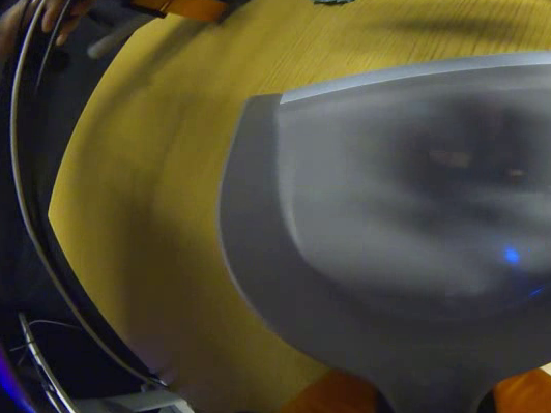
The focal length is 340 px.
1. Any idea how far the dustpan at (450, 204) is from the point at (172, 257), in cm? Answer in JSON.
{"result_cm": 20.7}
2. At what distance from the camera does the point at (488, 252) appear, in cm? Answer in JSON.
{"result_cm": 11.5}
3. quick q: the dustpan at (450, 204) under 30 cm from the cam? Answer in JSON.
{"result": true}
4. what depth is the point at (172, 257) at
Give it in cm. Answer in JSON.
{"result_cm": 25.2}
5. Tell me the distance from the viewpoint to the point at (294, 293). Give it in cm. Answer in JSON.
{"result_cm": 14.4}
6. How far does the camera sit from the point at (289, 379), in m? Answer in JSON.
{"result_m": 0.176}
